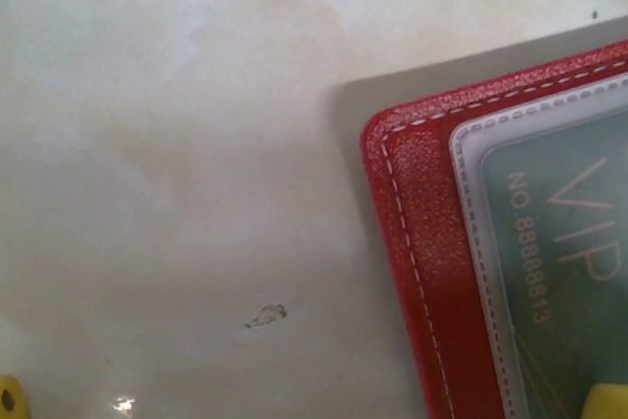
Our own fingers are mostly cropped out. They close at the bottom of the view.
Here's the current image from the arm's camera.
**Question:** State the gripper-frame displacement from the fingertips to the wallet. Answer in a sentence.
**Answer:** You'd move 4.1 cm right, 3.4 cm up and 0.8 cm forward.

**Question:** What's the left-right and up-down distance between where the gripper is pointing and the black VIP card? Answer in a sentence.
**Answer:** Move the gripper 5.0 cm right and 3.2 cm up.

